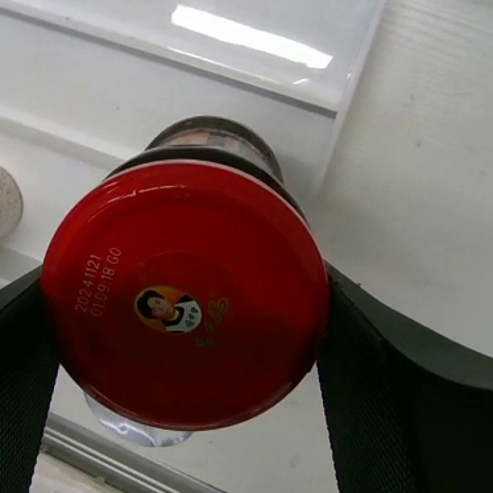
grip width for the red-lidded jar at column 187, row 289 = 63 mm.
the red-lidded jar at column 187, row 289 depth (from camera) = 113 mm.
